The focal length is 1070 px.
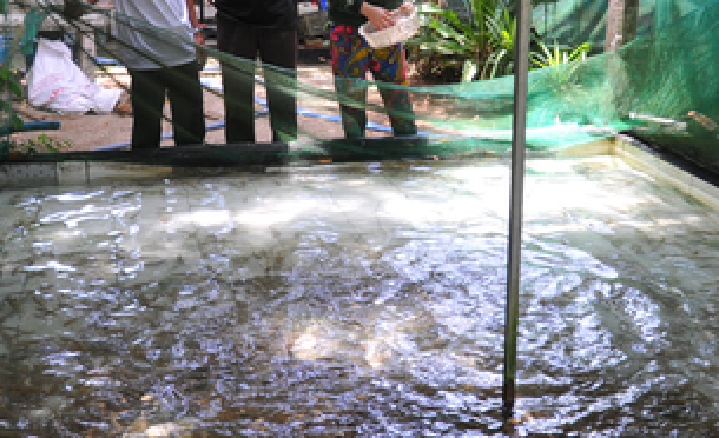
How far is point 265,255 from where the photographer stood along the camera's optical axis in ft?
15.8

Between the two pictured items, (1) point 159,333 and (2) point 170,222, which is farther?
(2) point 170,222

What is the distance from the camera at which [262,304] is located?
14.0 ft

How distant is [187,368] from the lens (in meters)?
3.70

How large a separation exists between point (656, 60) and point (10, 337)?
4.20m

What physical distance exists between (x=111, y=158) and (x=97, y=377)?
2.73 meters

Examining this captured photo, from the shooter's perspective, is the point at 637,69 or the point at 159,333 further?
the point at 637,69

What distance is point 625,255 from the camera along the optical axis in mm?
4874

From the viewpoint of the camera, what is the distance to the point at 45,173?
5.98 m

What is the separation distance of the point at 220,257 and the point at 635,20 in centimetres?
365

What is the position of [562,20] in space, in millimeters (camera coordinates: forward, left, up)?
(8436, -1619, 1585)

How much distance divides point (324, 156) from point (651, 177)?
77.3 inches

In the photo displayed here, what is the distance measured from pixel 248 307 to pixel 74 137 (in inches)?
134

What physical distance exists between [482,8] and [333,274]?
4659 mm

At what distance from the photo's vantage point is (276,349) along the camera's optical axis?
3845 millimetres

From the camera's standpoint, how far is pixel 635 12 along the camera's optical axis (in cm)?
700

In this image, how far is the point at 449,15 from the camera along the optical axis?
886 cm

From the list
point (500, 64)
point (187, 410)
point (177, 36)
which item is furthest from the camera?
point (500, 64)

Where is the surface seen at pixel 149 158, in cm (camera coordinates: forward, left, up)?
(620, 119, 34)

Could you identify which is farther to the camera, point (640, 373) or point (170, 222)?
point (170, 222)

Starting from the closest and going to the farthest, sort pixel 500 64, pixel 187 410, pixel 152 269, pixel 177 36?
pixel 187 410 < pixel 152 269 < pixel 177 36 < pixel 500 64

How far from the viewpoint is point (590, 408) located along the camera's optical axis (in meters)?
3.41

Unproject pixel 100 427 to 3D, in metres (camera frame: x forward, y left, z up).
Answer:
(3.30, 0.79, -0.64)
